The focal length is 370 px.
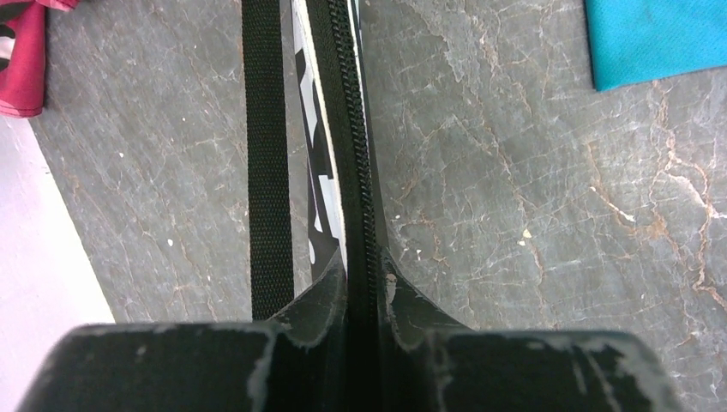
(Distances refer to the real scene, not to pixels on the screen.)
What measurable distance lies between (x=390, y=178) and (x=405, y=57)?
0.273 feet

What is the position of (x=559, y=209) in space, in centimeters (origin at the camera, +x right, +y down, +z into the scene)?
(12.4, 0.2, 24.0)

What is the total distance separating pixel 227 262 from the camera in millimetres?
363

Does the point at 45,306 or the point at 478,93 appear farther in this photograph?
the point at 45,306

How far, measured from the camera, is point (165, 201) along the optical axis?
36.5 cm

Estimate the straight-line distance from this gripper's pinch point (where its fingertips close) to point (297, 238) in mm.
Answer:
176

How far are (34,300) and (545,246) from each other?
539mm

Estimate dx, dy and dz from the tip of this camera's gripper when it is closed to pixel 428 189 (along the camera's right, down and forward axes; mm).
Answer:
(44, -31, 117)

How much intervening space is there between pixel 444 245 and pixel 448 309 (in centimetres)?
5.6

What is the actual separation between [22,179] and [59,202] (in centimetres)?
4.1

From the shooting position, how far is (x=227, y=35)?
0.916 feet

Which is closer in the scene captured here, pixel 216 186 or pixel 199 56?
pixel 199 56

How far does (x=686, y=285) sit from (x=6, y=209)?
0.62 metres

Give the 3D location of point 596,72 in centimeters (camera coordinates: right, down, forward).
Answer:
(12.5, -7.4, 20.3)

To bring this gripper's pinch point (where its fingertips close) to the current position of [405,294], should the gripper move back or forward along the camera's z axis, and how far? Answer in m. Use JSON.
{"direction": "back", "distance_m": 0.057}

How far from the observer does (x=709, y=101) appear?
195mm

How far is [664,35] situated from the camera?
18.3 cm

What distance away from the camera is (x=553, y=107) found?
22.1cm

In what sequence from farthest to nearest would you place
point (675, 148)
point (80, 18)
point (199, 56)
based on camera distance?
point (80, 18) → point (199, 56) → point (675, 148)

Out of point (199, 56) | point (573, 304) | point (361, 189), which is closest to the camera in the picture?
point (361, 189)

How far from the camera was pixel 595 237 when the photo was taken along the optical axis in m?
0.24

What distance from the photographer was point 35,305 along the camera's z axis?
0.42 metres

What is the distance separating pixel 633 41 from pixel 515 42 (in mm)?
58

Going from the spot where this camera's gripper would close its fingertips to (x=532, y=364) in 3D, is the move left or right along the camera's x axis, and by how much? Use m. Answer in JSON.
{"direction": "right", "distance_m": 0.016}

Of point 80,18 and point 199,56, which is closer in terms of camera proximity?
point 199,56

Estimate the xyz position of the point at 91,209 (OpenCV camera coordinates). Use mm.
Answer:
(-311, 2, 411)

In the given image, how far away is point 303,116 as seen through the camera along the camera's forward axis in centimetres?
27.2
